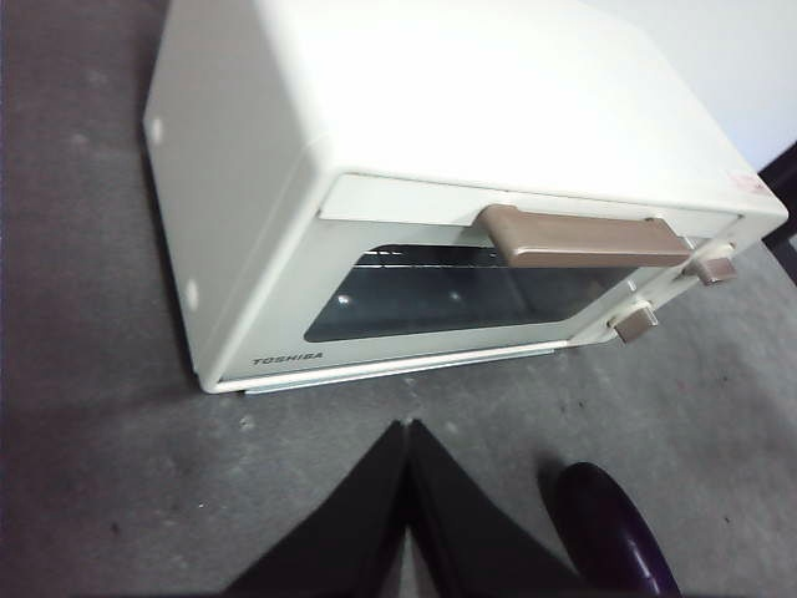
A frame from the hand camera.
Prompt: How much reach is still needed along the approach axis to get level with the eggplant? In m, please. No need to be exact. Number only.
Response: 0.18

Prompt: How far above or below the gripper's pointing line does the eggplant sit in the in-hand camera? In m, please. No need to be exact. Number only. Count down as positive.
Response: 0.19

Prompt: Should the TCP slide left or right to align with the eggplant?
Response: right

